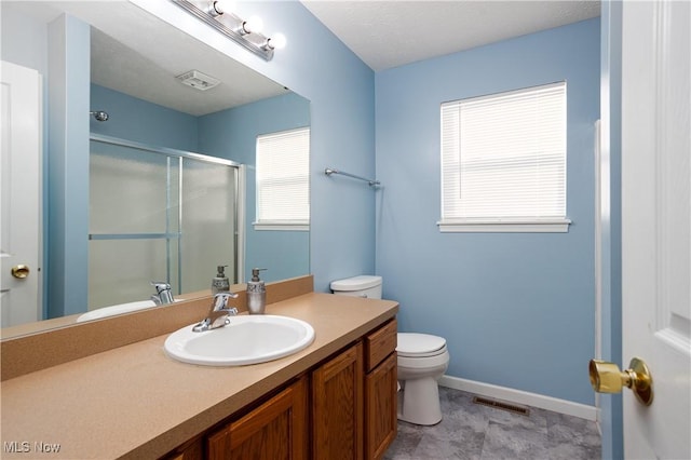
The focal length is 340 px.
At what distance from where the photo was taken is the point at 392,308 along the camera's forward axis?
163 centimetres

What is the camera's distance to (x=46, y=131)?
92cm

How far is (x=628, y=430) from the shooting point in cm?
56

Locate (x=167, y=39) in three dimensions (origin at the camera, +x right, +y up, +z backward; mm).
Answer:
(-669, 718, -1272)

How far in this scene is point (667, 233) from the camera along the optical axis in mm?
429

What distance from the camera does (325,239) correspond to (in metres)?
2.16

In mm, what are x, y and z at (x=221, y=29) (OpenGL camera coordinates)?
(-531, 860, -1451)

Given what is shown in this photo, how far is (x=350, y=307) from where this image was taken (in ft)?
5.34

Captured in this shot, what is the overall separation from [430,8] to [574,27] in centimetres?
96

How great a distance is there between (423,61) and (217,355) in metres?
2.46

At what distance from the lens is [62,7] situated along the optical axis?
96cm

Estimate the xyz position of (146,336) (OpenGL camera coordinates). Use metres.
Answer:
(-0.66, -0.35, -1.13)

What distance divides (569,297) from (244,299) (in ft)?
6.49

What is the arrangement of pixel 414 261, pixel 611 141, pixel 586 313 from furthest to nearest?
pixel 414 261 → pixel 586 313 → pixel 611 141

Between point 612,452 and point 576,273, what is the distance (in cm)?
162

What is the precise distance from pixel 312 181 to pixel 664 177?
5.63 ft

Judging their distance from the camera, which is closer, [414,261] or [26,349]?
[26,349]

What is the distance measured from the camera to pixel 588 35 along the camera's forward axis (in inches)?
81.9

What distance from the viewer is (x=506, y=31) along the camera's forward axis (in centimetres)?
221

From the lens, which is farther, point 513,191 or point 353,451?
point 513,191

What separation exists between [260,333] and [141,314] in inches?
16.4

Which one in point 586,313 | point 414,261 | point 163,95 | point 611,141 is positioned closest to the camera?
point 611,141
